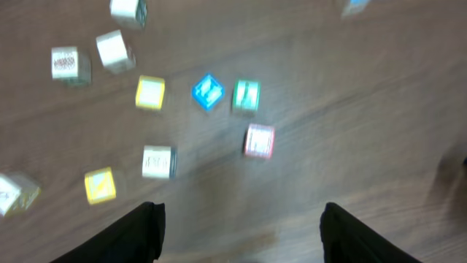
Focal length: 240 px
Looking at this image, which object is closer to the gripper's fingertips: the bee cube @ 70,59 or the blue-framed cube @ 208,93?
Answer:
The blue-framed cube.
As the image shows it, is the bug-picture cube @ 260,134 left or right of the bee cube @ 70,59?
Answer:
Right.
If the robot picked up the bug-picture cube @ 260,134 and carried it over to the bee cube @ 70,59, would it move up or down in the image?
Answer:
Up.
